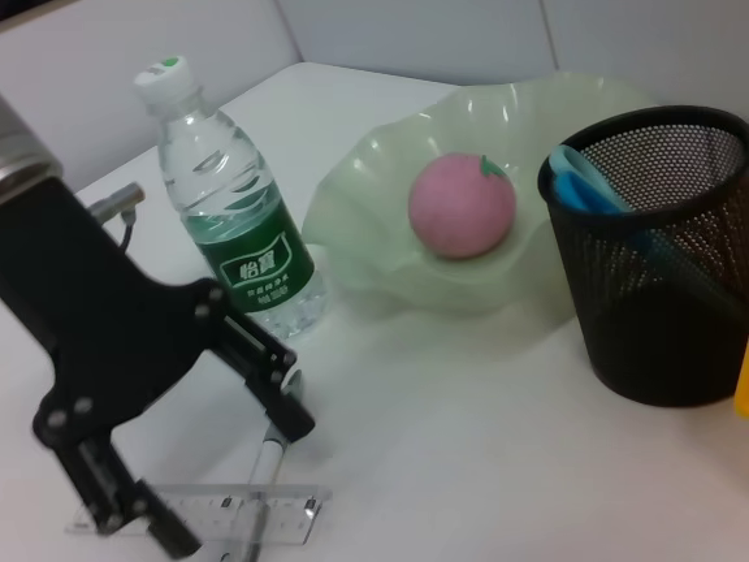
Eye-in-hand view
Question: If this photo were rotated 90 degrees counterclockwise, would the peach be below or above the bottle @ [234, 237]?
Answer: above

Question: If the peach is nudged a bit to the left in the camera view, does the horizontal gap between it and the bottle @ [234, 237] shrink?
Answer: yes

